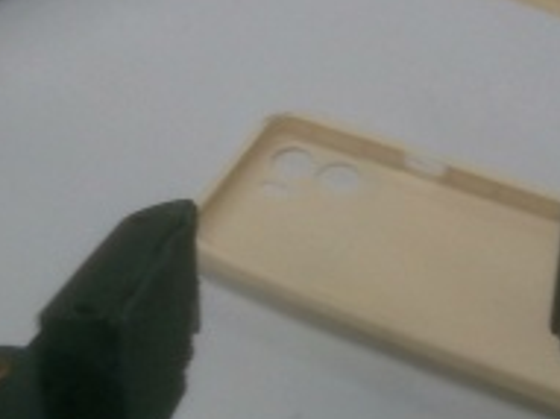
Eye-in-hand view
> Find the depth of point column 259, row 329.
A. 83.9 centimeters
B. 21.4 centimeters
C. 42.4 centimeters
B
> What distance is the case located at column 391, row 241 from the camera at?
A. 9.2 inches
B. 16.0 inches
A
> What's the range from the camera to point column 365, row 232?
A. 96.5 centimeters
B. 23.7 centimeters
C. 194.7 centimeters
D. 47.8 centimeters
B
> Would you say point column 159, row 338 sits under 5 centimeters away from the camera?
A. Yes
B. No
B
